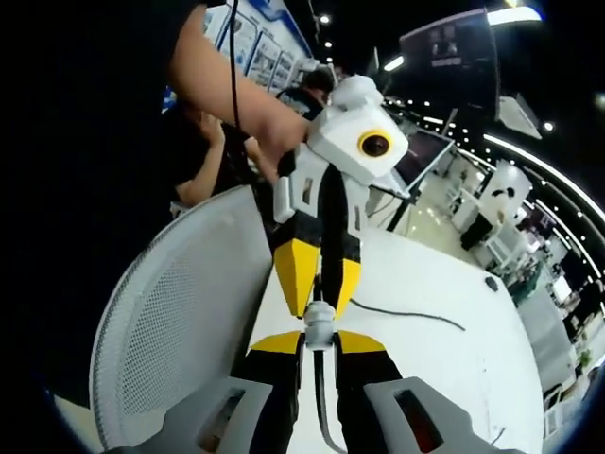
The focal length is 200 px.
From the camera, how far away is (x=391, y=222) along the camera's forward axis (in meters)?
0.813

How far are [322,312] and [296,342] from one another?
0.032 m

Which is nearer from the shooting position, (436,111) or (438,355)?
(438,355)

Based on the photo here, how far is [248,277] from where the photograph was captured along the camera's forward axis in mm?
335

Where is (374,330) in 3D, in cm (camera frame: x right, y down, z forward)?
(12.5, 18.8, 34.8)

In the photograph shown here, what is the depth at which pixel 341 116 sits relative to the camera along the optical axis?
0.419 ft

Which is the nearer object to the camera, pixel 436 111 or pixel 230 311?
pixel 230 311

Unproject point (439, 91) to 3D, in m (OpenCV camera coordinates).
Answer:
(3.032, -3.402, 3.065)

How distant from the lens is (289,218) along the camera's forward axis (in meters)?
0.136

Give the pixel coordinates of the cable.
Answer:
(320, 397)

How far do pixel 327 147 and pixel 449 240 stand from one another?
3.542m

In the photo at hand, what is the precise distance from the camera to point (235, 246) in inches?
12.11

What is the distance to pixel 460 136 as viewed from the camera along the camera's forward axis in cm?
407.5

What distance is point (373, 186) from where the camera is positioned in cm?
58.6

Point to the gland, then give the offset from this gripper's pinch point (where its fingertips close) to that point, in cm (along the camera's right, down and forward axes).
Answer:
[319, 327], offset (0.1, -0.7, -1.6)

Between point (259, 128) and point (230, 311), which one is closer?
point (259, 128)

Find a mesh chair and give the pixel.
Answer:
(180, 311)

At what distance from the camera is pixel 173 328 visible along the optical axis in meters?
0.176

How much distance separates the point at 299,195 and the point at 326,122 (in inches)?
2.43

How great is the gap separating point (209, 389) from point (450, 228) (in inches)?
167.39
